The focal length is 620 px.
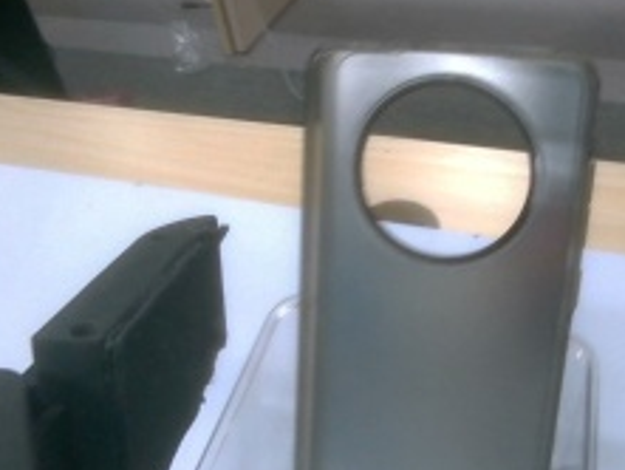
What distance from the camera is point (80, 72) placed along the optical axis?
1894 millimetres

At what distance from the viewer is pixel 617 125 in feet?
4.500

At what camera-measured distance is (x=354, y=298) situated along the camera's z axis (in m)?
0.179

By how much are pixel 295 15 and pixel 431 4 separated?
438 millimetres

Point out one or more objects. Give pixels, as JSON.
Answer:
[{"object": "smooth grey phone case", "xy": [431, 338]}]

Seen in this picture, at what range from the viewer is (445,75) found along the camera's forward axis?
16.8 centimetres

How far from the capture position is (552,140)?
0.516ft

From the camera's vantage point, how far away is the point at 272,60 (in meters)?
1.774

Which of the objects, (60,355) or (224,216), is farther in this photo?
(224,216)

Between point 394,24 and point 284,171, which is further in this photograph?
point 394,24

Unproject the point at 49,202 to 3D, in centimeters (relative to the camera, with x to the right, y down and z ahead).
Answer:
(-15.3, -2.0, 38.1)

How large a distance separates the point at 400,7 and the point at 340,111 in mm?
1916

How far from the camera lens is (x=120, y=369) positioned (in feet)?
0.231

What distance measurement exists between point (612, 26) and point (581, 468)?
186.1 centimetres

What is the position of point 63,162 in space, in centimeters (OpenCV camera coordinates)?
(-16.9, -5.0, 44.2)

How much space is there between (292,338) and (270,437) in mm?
32

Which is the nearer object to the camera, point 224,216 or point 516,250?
point 516,250

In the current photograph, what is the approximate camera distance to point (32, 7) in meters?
2.288
